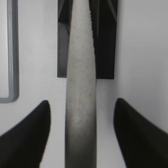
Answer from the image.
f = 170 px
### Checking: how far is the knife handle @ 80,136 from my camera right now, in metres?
0.094 meters

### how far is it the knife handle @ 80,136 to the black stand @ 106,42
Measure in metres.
0.156 meters

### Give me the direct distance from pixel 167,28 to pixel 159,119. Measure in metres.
0.124 meters

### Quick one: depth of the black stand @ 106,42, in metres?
0.222 meters

